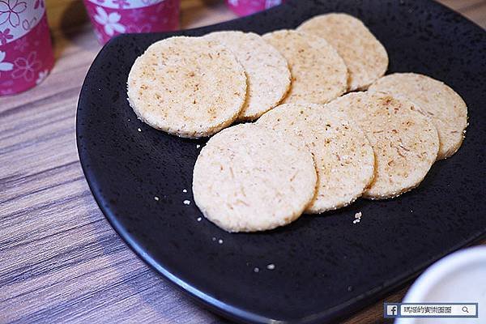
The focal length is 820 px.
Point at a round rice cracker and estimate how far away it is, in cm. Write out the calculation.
Position in the image: (253, 179)
Opposite edges: (193, 181), (316, 176)
Apparent span = √((316 - 193)² + (181 - 176)²) = 123 px
Physical span ≈ 5.5 cm
Distance = focal length × physical span / apparent span = 820 × 5.5 / 123 = 36.7 cm
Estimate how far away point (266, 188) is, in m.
0.36
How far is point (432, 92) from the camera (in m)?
0.42
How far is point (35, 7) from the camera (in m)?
0.43
